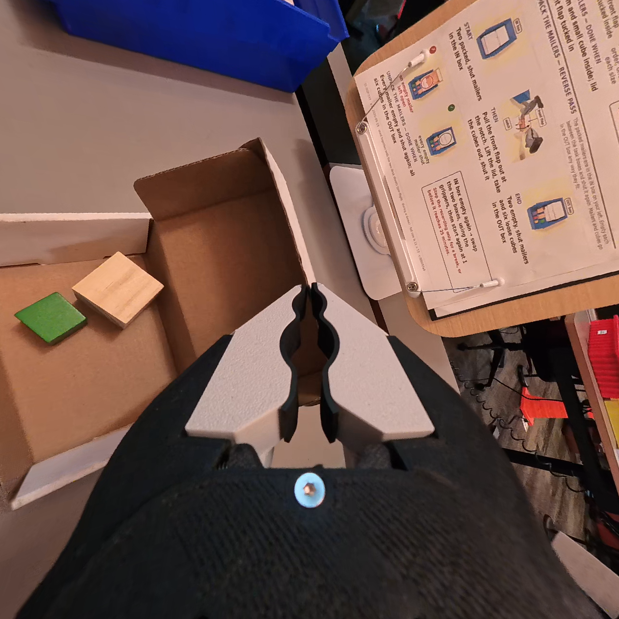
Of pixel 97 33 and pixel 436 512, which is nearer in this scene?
pixel 436 512

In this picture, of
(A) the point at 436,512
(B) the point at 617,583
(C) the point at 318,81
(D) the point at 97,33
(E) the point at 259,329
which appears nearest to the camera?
(A) the point at 436,512

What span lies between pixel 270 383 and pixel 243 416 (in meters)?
0.012

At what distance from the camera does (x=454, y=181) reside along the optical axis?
0.926 feet

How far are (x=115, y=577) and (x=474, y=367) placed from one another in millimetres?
2609

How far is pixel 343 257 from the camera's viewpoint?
1.303 ft

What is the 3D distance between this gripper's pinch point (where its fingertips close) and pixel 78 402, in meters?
0.194

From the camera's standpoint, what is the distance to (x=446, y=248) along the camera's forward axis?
29.8cm

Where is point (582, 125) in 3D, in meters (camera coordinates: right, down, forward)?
(0.253, -0.171, 0.241)

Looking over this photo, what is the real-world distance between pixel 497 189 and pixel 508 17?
0.154 m

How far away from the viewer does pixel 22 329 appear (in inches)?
7.11

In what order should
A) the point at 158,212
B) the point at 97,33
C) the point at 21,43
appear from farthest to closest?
1. the point at 97,33
2. the point at 21,43
3. the point at 158,212

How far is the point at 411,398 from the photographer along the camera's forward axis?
0.072 meters

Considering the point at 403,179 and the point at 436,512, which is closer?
the point at 436,512

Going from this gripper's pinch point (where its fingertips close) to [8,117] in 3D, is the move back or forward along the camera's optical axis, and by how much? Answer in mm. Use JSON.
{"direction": "forward", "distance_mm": 43}

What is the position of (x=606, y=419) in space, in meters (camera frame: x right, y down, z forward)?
(1.426, 0.528, 1.245)

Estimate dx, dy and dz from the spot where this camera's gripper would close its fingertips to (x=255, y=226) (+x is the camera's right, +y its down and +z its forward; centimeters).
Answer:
(-3.9, -4.6, 3.7)

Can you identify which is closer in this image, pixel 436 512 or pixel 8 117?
pixel 436 512

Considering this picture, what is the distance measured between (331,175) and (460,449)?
424mm

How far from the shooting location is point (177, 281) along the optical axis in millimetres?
193

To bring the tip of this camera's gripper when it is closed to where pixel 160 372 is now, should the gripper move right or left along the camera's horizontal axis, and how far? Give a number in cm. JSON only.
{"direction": "left", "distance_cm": 13.0}

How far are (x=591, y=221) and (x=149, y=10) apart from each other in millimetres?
450

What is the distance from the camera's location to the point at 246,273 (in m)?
0.190

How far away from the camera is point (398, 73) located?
0.285m

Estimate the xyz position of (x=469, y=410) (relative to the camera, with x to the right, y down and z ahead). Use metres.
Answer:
(0.042, 0.027, 0.069)

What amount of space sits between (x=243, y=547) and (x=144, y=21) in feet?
1.259

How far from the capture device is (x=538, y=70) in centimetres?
24.5
